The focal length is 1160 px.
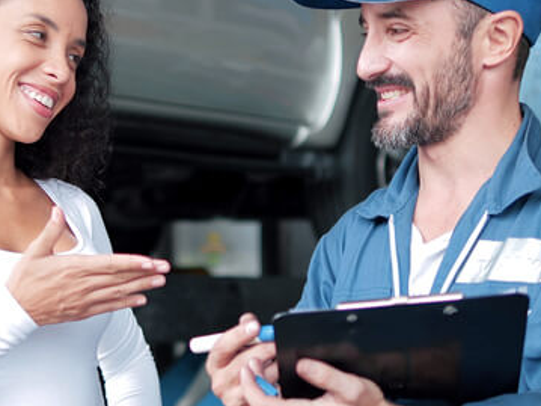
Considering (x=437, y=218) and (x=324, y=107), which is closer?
(x=437, y=218)

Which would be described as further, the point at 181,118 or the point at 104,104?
the point at 181,118

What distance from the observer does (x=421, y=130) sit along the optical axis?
1.63 metres

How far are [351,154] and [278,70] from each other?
486 mm

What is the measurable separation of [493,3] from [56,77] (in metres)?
0.64

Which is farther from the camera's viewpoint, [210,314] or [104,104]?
[210,314]

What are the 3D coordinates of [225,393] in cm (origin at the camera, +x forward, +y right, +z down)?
(133, -5, 22)

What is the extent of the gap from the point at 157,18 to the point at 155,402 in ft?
6.09

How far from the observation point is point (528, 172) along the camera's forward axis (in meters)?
1.51

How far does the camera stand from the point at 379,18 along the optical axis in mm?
1656

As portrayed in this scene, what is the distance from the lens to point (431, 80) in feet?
5.32

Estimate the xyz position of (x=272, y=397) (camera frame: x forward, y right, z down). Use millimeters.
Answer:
(1248, 1, 208)

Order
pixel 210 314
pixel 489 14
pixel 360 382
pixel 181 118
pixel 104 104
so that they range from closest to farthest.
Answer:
pixel 360 382 < pixel 489 14 < pixel 104 104 < pixel 210 314 < pixel 181 118

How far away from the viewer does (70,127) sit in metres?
1.99

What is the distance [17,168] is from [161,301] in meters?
1.12

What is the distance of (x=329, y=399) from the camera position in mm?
1232

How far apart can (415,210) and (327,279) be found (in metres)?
0.17

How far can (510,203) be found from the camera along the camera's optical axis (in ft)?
4.90

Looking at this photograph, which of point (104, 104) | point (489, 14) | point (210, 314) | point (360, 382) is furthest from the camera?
point (210, 314)

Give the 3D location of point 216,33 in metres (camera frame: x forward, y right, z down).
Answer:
(3.76, -0.18, -0.55)

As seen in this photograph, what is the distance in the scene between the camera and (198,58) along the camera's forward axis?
3.70 m

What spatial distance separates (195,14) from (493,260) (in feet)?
7.68

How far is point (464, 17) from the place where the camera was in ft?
5.30
